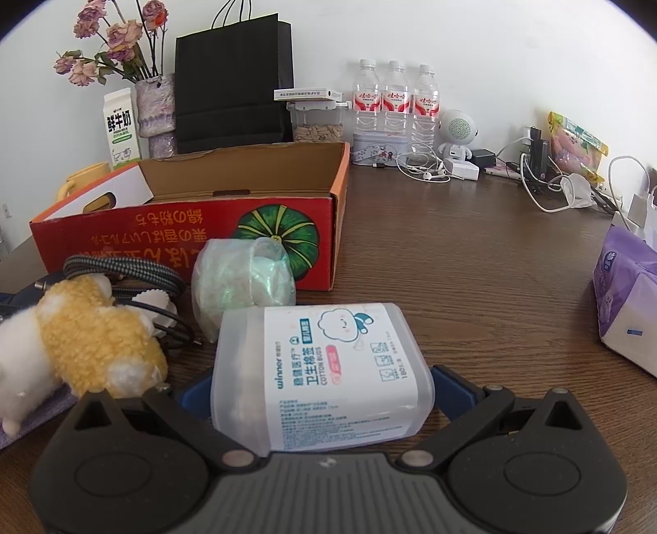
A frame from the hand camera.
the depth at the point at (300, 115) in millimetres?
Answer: 512
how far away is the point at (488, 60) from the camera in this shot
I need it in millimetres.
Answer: 450
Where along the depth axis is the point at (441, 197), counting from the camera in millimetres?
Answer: 398
